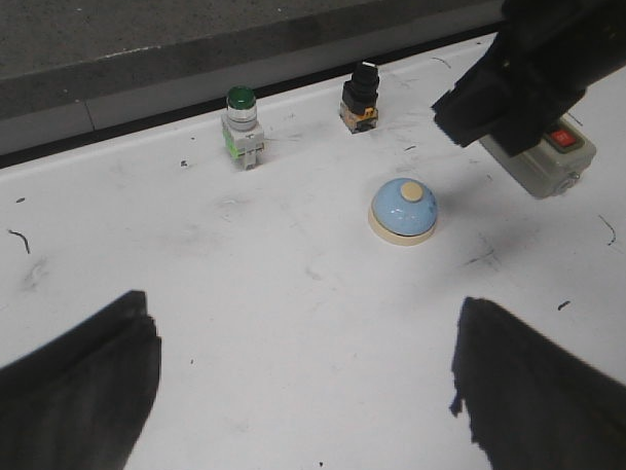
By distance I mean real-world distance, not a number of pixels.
dist pixel x=365, y=209 to pixel x=78, y=246? No need to be exact.
Pixel x=365, y=209 and pixel x=78, y=246 are 257 mm apart.
Say whether pixel x=309, y=407 sits closer to the lens than pixel x=365, y=209 does. Reply YES or NO.
YES
How much distance separates the camera from pixel x=296, y=61? No need to be exact.
Pixel x=296, y=61 is at a depth of 551 mm.
How far does the camera sit from pixel x=508, y=119? No need to be exact.
The distance from the camera to pixel x=508, y=119 comes out to 272 mm.
At what distance from the camera does pixel x=78, y=246 appear? No need to be exact.
Pixel x=78, y=246 sits 434 mm from the camera.
